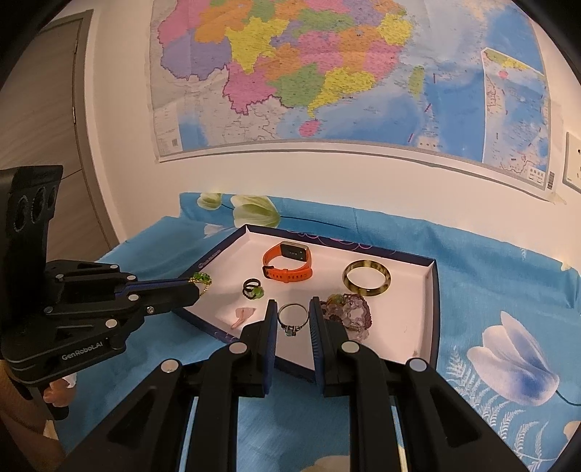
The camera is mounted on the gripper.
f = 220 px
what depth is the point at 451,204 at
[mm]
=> 269 mm
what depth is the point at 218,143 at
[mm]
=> 422 mm
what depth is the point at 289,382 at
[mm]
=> 172 mm
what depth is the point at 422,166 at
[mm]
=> 268 mm
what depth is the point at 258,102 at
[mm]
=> 333 mm
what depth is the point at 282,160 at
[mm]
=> 378 mm
